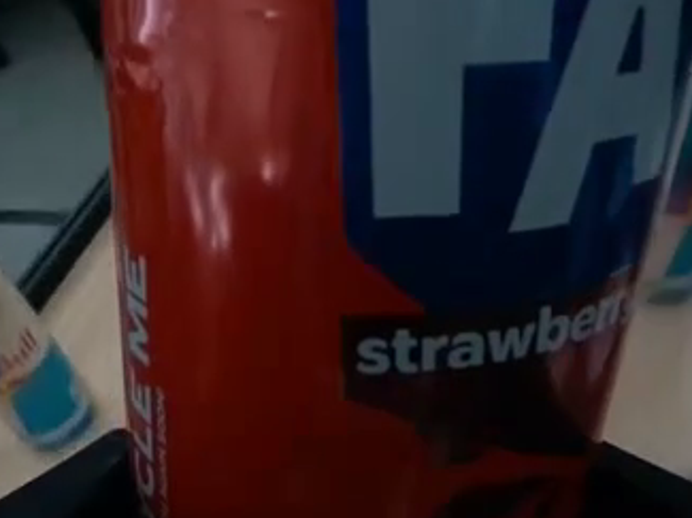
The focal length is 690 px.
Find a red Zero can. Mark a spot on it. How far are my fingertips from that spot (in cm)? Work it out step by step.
Where the fingertips would meet: at (347, 468), depth ~ 11.0 cm
Red Zero can: at (399, 116), depth ~ 5.9 cm
Forward = object depth - fingertip depth = 5.9 - 11.0 = -5.1 cm
Right of the fingertips ~ 0.0 cm
Down from the fingertips ~ -3.9 cm
Straight-line distance = sqrt(forward**2 + right**2 + down**2) = sqrt((-5.1)**2 + 0.0**2 + (-3.9)**2) = 6.4 cm
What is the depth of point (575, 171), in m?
0.063
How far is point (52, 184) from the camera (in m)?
2.465
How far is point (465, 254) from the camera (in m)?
0.063
